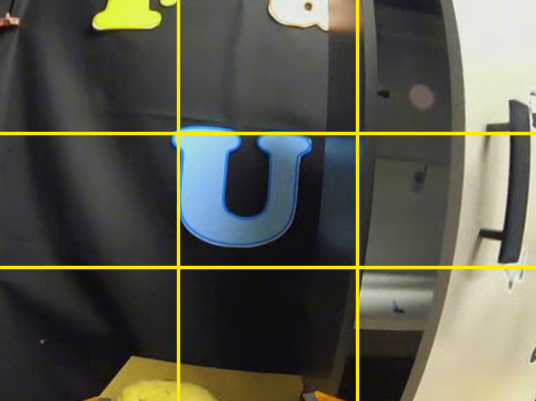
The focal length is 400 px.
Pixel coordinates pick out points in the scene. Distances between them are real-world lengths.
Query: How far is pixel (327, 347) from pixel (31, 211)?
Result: Approximately 777 millimetres
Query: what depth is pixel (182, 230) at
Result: Approximately 910 millimetres
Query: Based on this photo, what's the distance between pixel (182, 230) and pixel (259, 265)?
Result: Approximately 205 millimetres
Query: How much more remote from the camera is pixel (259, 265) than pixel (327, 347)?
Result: Approximately 400 millimetres
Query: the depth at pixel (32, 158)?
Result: Approximately 850 millimetres
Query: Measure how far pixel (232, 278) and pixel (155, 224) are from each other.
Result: Approximately 236 millimetres
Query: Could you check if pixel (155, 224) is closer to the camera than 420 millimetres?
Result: No
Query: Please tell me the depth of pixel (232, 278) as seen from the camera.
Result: Approximately 924 millimetres
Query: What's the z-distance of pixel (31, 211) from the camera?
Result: Approximately 851 millimetres
